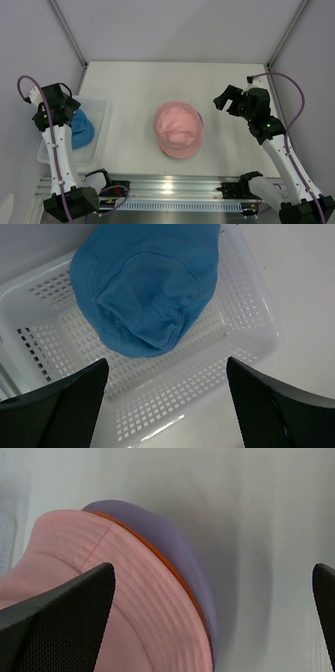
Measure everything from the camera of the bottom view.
What advance is still needed to bring the fingertips level with the purple hat brim at (170, 531)?
a: 2 in
b: 3 in
c: 4 in
d: 7 in
-> c
Tell me if the purple hat brim at (170, 531) is further right than the fingers.
a: No
b: Yes
-> a
left or right of the gripper, the pink hat at (128, 632)?
a: left
b: right
-> a
Say the depth of the pink hat at (128, 632).
a: 10 in
b: 17 in
-> a
